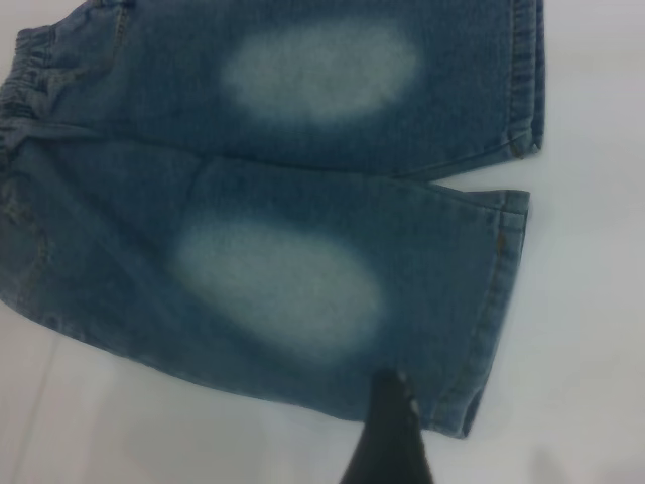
Out of pixel column 541, row 408 and pixel column 156, row 398, which is closer in? Pixel column 541, row 408
Please tell me the depth of pixel column 586, row 220 as seen from the camera. I need it in cm. Roughly is fine. Spell it out. Forty-two centimetres
How far does pixel column 207, row 255 lie from the point of view of this shot (cm)? Roughly is fine. Spell it out. Fifty centimetres
Next: pixel column 583, row 467 or pixel column 154, row 245, which is closer to the camera? Pixel column 583, row 467
How far is pixel column 96, row 109 from where the picture was taken (cm)? Roughly is fine. Spell it out. Fifty-nine centimetres
I want to know how far pixel column 583, row 467 is from pixel column 586, row 220. I need it in cm. Roughly is fine. Spell it out. Sixteen centimetres
